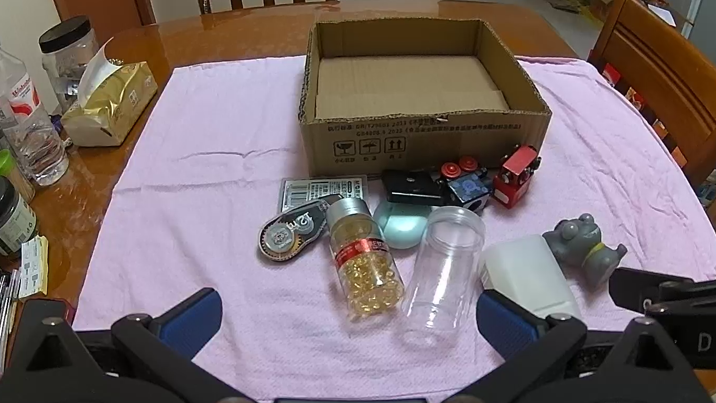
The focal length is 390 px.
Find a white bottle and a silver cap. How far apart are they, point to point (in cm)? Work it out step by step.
White bottle: at (41, 141), depth ≈ 38.7 cm
Silver cap: at (344, 208), depth ≈ 33.0 cm
Difference across the image ≈ 40.5 cm
Depth difference = 38.7 - 33.0 = 5.7 cm
Straight-line distance = √(difference across the image² + depth difference²) = √(40.5² + 5.7²) = 40.9 cm
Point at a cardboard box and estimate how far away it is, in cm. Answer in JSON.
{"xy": [393, 92], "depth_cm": 48.0}
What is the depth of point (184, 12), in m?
2.064
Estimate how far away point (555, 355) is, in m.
0.074
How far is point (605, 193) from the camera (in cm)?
37.4
